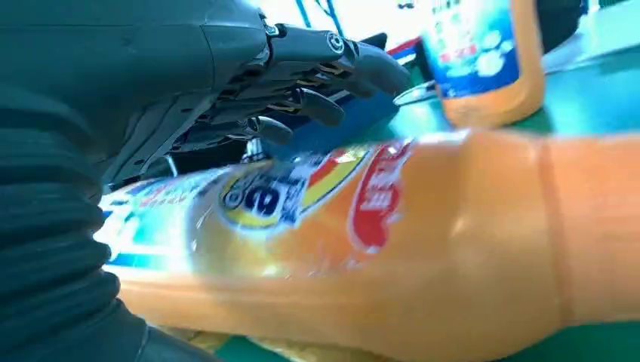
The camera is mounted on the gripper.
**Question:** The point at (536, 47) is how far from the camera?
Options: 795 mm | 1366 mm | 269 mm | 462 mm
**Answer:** 269 mm

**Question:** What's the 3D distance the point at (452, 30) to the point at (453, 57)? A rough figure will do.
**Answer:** 23 mm

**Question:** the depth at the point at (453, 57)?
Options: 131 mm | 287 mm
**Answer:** 287 mm

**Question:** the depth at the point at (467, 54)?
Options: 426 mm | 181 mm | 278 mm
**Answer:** 278 mm

